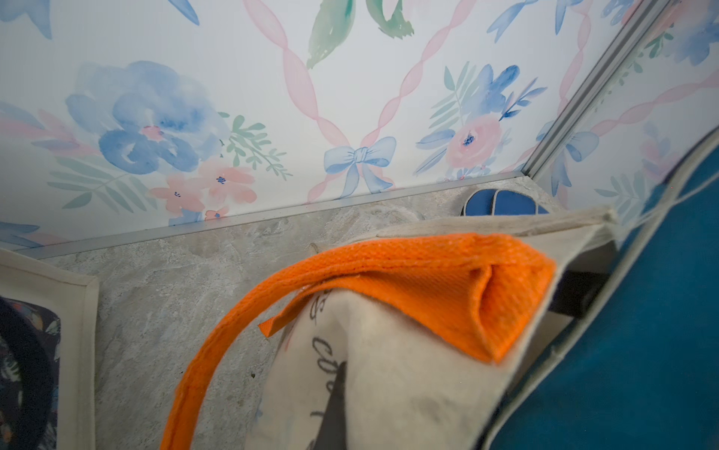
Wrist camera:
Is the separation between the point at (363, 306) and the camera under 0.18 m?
Yes.
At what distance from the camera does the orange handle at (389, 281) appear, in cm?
About 8.7 cm from the camera.
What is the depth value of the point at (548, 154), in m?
About 0.623 m from the camera.
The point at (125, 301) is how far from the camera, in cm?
I'd say 32.0 cm.
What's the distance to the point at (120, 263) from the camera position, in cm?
The point at (120, 263) sits about 34.8 cm away.
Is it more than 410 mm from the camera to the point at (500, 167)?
Yes.
